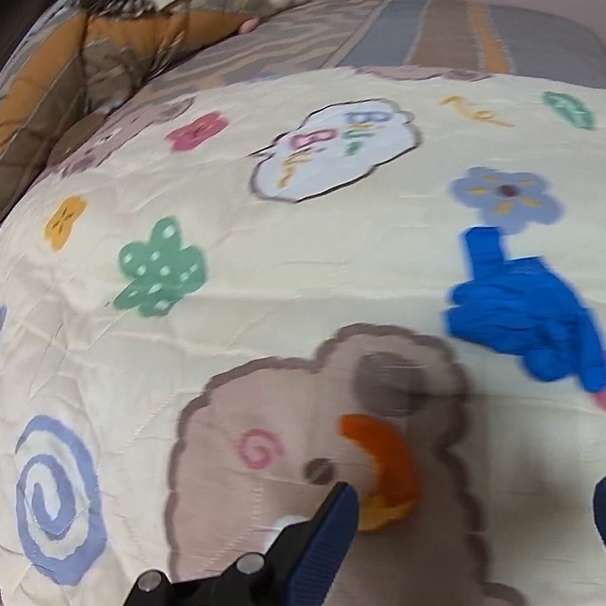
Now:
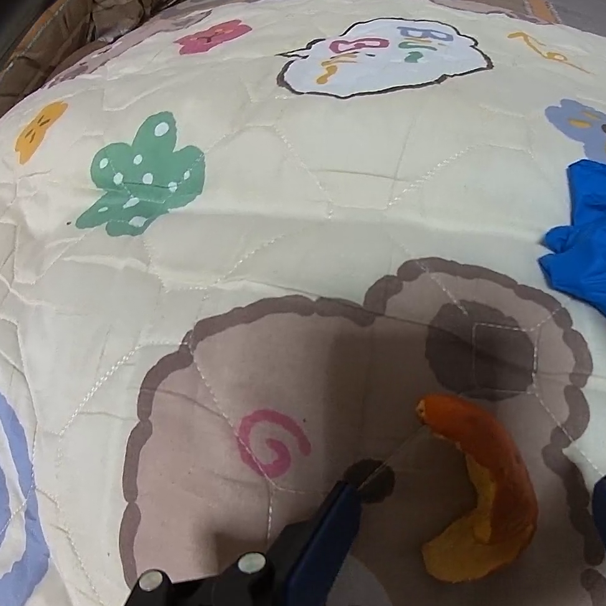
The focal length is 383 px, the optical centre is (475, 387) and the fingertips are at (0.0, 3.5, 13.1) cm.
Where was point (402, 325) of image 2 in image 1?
[336, 371]
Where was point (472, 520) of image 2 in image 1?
[377, 493]
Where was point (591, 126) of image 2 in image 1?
[489, 191]
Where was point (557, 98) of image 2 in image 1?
[465, 168]
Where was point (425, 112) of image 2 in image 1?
[354, 207]
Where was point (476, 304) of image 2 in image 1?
[385, 353]
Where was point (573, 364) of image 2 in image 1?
[458, 388]
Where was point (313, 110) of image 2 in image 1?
[276, 213]
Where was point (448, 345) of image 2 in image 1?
[366, 383]
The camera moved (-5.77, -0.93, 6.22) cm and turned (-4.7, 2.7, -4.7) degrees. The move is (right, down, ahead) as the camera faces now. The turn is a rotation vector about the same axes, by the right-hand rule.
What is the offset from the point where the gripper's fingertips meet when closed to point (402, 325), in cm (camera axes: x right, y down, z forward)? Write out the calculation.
Match in image 1: (336, 371)
Lens distortion: too large to triangulate
Estimated depth ≈ 13.4 cm
Right of the camera = (x - centre x) × depth / focal length = (402 - 475) × 13.4 / 383 = -2.6 cm
Down from the camera = (y - centre y) × depth / focal length = (325 - 387) × 13.4 / 383 = -2.2 cm
From the fingertips = (right, down, depth) - fingertips = (-2.6, -2.2, 13.4) - (0.0, 3.5, 13.1) = (-2.6, -5.7, 0.3) cm
Between the fingers? no
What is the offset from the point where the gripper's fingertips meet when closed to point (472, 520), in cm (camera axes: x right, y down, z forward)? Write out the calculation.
Match in image 1: (377, 493)
Lens distortion: small
With the camera's turn undone = (377, 493) rotated by (4.7, -2.7, 4.7) degrees = (352, 452)
Disparity in x = 352 - 472 = -120 px
Pixels from centre = 352 - 475 = -123 px
Depth = (focal length × move right - pixels from centre × move ahead) / disparity = (383 × (-5.77) - (-123) × 6.22) / (-120) = (-2209.91 - (-765.06)) / (-120) = -1444.85 / (-120) = 12.0 cm
Right of the camera ≈ -0.1 cm
Down from the camera ≈ 4.4 cm
From the fingertips = (right, down, depth) - fingertips = (-0.1, 4.4, 12.0) - (0.0, 3.5, 13.1) = (-0.1, 0.9, -1.1) cm
Between the fingers? yes
